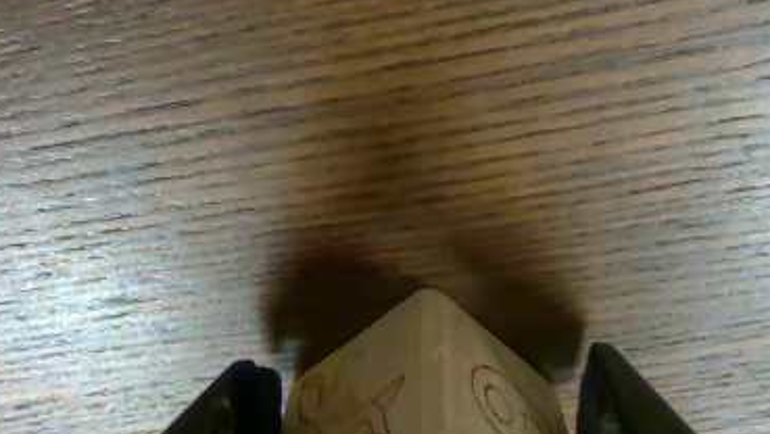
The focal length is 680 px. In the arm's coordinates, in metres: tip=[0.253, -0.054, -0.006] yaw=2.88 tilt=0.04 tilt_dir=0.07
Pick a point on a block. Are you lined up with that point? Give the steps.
Block: at (426, 432)
Where the gripper would land: (400, 363)
Offset right in the image ≈ 0.004 m
Offset up in the image ≈ 0.015 m (as if seen from straight overhead; perspective puts the point's pixel below the landing spot)
Image right, in the arm's axes = (cos(yaw), sin(yaw)) = (cos(2.88), sin(2.88)) = (-0.966, 0.259)
Image up, in the arm's axes = (-sin(yaw), cos(yaw)) = (-0.259, -0.966)
Move = offset right × image right + offset up × image up = 0.004 × (-0.966, 0.259) + 0.015 × (-0.259, -0.966) = (-0.008, -0.013) m
Goal = tip + move = (0.253, -0.054) + (-0.008, -0.013) = (0.245, -0.067) m
Distance to move = √((-0.008)² + (-0.013)²) = 0.015 m
Lined up (within 0.02 m)? 0.015 < 0.02, so yes
